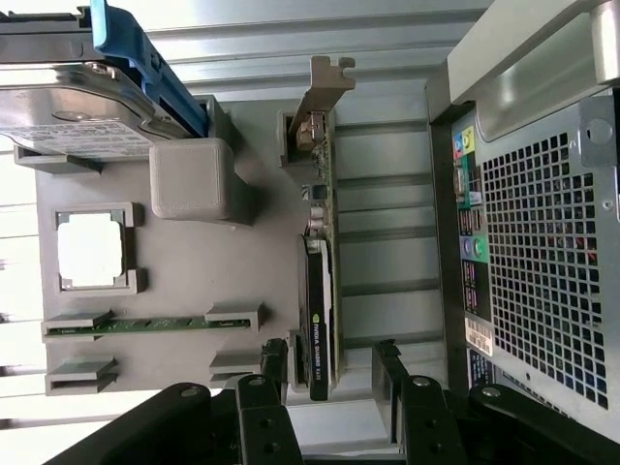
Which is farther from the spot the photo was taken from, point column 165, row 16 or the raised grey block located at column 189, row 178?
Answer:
point column 165, row 16
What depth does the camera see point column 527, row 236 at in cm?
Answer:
19.0 cm
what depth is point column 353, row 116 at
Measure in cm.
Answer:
28.3 cm
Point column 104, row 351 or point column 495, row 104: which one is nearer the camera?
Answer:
point column 495, row 104
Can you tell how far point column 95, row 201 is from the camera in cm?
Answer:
27.5 cm
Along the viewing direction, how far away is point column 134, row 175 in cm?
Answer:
27.5 cm
